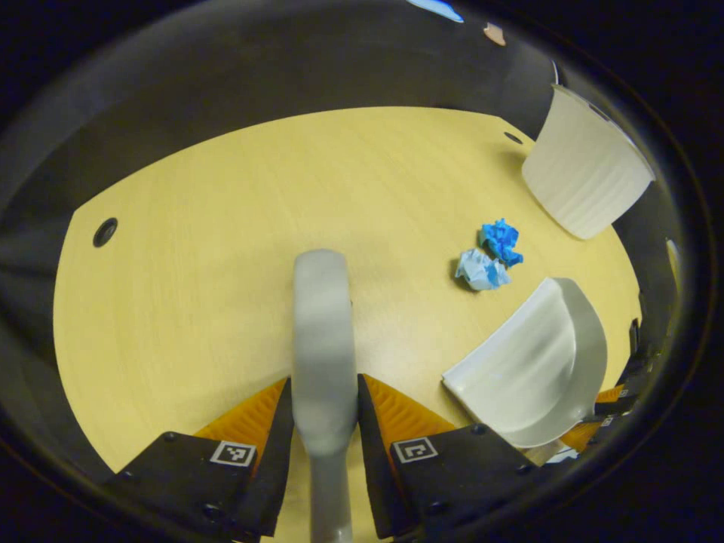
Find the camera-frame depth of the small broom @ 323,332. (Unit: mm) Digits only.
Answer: 128
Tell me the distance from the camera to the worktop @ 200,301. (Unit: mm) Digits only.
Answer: 184
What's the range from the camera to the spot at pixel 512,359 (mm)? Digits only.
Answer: 200
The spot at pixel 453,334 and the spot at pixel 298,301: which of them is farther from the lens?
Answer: spot at pixel 453,334
